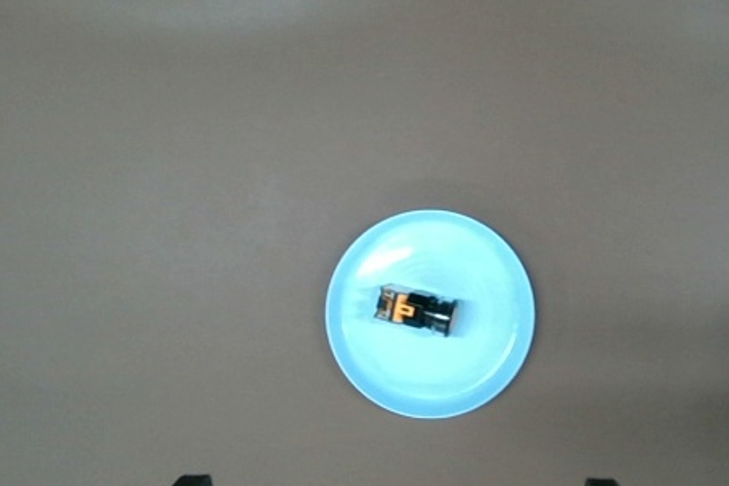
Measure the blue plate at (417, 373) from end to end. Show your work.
Real size: about 18.6 cm
Endpoints: (326, 314), (533, 314)
Size in pixels = 533 - 326 = 207 px
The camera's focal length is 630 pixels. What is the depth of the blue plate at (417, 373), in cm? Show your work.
Depth = focal length * real size / size in pixels = 630 * 18.6 / 207 = 56.6 cm
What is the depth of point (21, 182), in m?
0.598
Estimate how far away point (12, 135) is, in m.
0.599
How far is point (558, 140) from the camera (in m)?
0.572
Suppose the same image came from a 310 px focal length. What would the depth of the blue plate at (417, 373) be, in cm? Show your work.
Depth = focal length * real size / size in pixels = 310 * 18.6 / 207 = 27.9 cm
